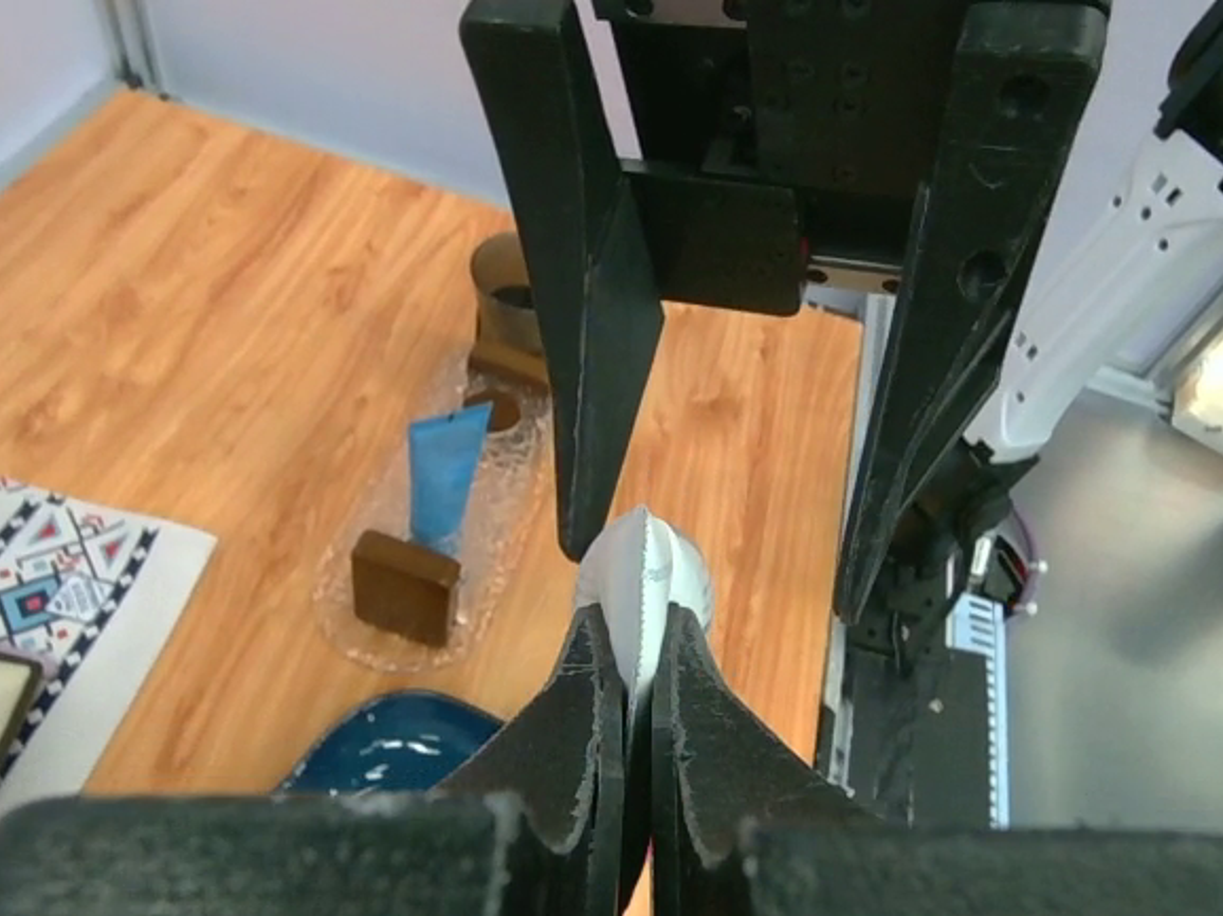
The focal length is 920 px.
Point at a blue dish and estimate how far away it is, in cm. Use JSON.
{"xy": [396, 745], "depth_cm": 50.7}
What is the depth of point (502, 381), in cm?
61.4
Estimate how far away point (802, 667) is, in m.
0.621
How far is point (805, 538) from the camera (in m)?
0.685
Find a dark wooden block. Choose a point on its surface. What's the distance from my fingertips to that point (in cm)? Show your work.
Where the fingertips would meet: at (638, 623), depth ~ 14.9 cm
Dark wooden block: at (403, 576), depth ~ 51.0 cm
Forward = object depth - fingertip depth = 51.0 - 14.9 = 36.1 cm
Right of the fingertips ~ -13.4 cm
Down from the fingertips ~ 1.6 cm
Total distance = sqrt(forward**2 + right**2 + down**2) = sqrt(36.1**2 + (-13.4)**2 + 1.6**2) = 38.5 cm
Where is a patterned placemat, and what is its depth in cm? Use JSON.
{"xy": [53, 576], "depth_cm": 54.3}
